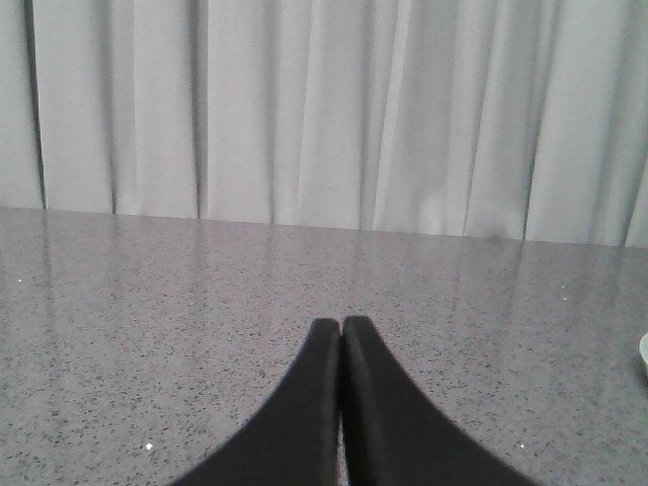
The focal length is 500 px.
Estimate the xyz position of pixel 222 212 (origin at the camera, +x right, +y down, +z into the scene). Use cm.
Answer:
(-13.8, -1.5, 77.2)

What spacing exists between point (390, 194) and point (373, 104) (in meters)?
0.136

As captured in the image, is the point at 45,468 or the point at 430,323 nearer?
the point at 45,468

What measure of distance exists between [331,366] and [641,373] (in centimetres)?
41.1

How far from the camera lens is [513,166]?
74.4 cm

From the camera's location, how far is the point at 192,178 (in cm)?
76.0

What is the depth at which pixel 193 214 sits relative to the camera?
775 mm

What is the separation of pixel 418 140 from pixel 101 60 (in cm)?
48.1

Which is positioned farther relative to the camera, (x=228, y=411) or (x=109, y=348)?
(x=109, y=348)

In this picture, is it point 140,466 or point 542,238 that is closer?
point 140,466

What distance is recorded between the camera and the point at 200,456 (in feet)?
0.928

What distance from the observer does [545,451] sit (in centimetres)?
30.2

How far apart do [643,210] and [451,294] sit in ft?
1.371

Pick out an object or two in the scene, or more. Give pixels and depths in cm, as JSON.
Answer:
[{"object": "white curtain", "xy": [304, 102], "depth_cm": 72.0}]

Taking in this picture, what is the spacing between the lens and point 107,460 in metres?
0.276

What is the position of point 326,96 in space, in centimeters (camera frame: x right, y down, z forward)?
(2.2, -18.0, 71.8)

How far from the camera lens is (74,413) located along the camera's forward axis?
31.3 centimetres

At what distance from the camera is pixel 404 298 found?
1.703 feet
